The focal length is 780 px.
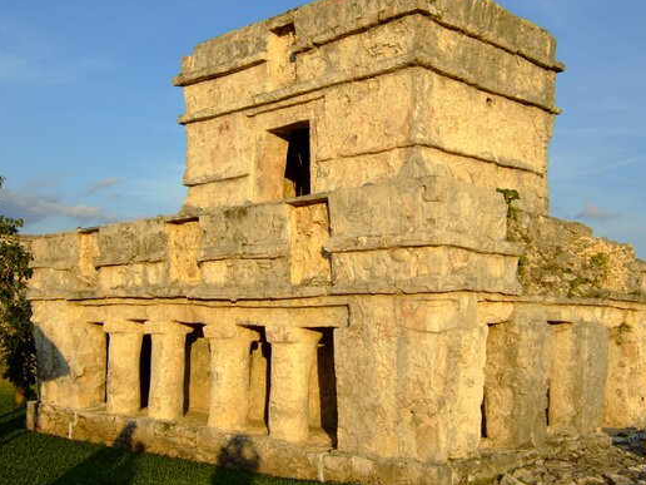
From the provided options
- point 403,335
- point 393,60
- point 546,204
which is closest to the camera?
point 403,335

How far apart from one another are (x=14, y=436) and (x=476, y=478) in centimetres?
637

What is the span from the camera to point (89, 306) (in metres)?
10.3

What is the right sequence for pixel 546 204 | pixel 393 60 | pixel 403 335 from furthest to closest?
pixel 546 204 → pixel 393 60 → pixel 403 335

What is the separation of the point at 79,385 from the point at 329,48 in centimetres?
550

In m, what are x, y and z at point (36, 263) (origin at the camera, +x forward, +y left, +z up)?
(10.85, 4.04, -0.30)

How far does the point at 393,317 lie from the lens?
6.80m

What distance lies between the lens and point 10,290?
45.4 ft

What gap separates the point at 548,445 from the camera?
811 cm

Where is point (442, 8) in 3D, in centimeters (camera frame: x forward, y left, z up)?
(847, -129, 253)

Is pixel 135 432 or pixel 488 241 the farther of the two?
pixel 135 432

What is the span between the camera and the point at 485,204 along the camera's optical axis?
7.24 meters

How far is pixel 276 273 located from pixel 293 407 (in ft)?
4.46

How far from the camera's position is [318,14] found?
914cm

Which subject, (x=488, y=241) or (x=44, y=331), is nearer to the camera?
(x=488, y=241)

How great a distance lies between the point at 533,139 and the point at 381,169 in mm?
2497

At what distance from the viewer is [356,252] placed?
7139 millimetres

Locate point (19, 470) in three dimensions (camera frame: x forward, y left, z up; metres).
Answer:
(7.83, 3.10, -2.33)

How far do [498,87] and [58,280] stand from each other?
6.28 meters

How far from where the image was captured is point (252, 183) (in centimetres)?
975

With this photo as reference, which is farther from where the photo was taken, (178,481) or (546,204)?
(546,204)

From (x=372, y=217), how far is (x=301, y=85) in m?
2.75

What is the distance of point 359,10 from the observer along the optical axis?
344 inches
